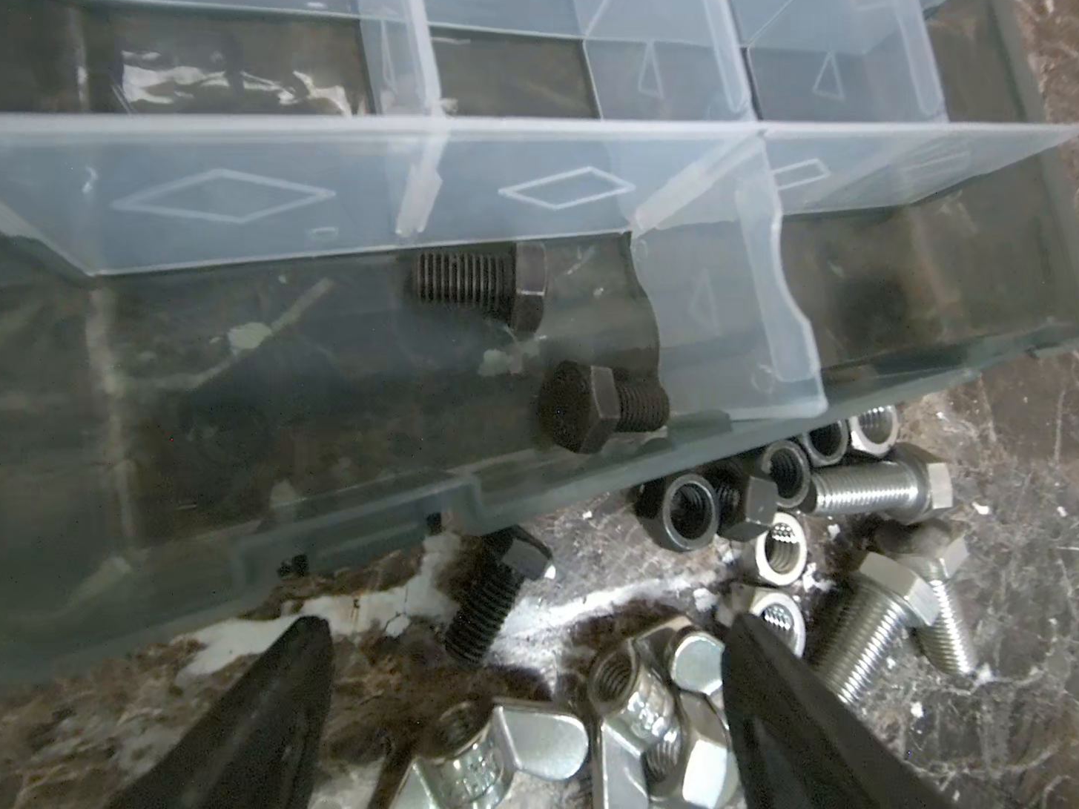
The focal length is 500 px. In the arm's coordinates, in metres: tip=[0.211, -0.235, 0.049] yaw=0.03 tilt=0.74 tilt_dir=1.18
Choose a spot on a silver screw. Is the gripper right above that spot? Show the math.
Silver screw: pixel (902, 489)
Going straight down, the gripper lands at: (471, 607)
Offset right in the picture ≈ 0.146 m
Offset up in the picture ≈ 0.025 m
Picture right, in the arm's axes = (cos(yaw), sin(yaw)) = (cos(0.03), sin(0.03)) = (1.000, 0.030)
Picture up, in the arm's axes = (-sin(yaw), cos(yaw)) = (-0.030, 1.000)
Move = offset right × picture right + offset up × picture up = 0.146 × (1.000, 0.030) + 0.025 × (-0.030, 1.000) = (0.145, 0.029) m
Target = tip + move = (0.211, -0.235) + (0.145, 0.029) = (0.356, -0.206) m
Length of the move = √(0.145² + 0.029²) = 0.148 m
Lined up (within 0.02 m)? 0.148 ≥ 0.02, so no
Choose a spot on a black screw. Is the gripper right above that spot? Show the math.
Black screw: pixel (517, 560)
Going straight down, the gripper lands at: (471, 607)
Offset right in the picture ≈ 0.008 m
Offset up in the picture ≈ 0.011 m
Picture right, in the arm's axes = (cos(yaw), sin(yaw)) = (cos(0.03), sin(0.03)) = (1.000, 0.030)
Picture up, in the arm's axes = (-sin(yaw), cos(yaw)) = (-0.030, 1.000)
Move = offset right × picture right + offset up × picture up = 0.008 × (1.000, 0.030) + 0.011 × (-0.030, 1.000) = (0.008, 0.011) m
Target = tip + move = (0.211, -0.235) + (0.008, 0.011) = (0.219, -0.224) m
Length of the move = √(0.008² + 0.011²) = 0.014 m
Lined up (within 0.02 m)? 0.014 < 0.02, so yes
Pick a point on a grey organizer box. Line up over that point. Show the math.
Grey organizer box: pixel (205, 414)
Going straight down, the gripper lands at: (471, 607)
Offset right in the picture ≈ -0.064 m
Offset up in the picture ≈ 0.044 m
Picture right, in the arm's axes = (cos(yaw), sin(yaw)) = (cos(0.03), sin(0.03)) = (1.000, 0.030)
Picture up, in the arm's axes = (-sin(yaw), cos(yaw)) = (-0.030, 1.000)
Move = offset right × picture right + offset up × picture up = -0.064 × (1.000, 0.030) + 0.044 × (-0.030, 1.000) = (-0.065, 0.042) m
Target = tip + move = (0.211, -0.235) + (-0.065, 0.042) = (0.146, -0.193) m
Length of the move = √((-0.065)² + 0.042²) = 0.077 m
Lined up already (within 0.02 m)? 0.077 ≥ 0.02, so no
